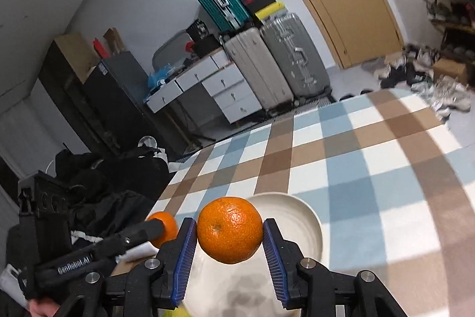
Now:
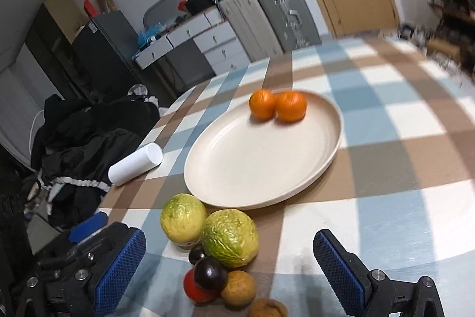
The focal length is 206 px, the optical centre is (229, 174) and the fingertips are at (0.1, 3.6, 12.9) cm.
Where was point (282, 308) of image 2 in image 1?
out of view
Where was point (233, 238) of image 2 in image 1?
out of view
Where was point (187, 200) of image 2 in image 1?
[180, 316]
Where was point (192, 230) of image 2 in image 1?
out of view
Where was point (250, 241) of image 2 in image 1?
out of view
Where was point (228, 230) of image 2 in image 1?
out of view
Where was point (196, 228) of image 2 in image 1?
out of view
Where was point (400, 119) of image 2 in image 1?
[394, 231]
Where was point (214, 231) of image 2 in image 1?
out of view
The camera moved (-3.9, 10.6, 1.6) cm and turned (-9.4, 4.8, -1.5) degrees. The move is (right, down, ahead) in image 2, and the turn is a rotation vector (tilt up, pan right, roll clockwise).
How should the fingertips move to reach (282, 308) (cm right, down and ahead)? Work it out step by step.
In image 1: out of view, so can't triangulate
Depth ≈ 11.6 cm
Right of the camera ≈ 3.7 cm
Down from the camera ≈ 9.2 cm
From the fingertips = (right, down, depth) - fingertips = (3.7, 9.2, 11.6) - (0.1, 3.6, 12.9) = (3.6, 5.6, -1.3) cm
Between the fingers? no
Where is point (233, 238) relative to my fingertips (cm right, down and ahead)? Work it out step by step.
In image 1: out of view, so can't triangulate
Depth ≈ 14.4 cm
Right of the camera = (x - centre x) · depth / focal length = (233 - 229) · 14.4 / 206 = 0.3 cm
Down from the camera = (y - centre y) · depth / focal length = (238 - 174) · 14.4 / 206 = 4.5 cm
From the fingertips = (right, down, depth) - fingertips = (0.3, 4.5, 14.4) - (0.1, 3.6, 12.9) = (0.2, 0.9, 1.5) cm
Between the fingers? maybe
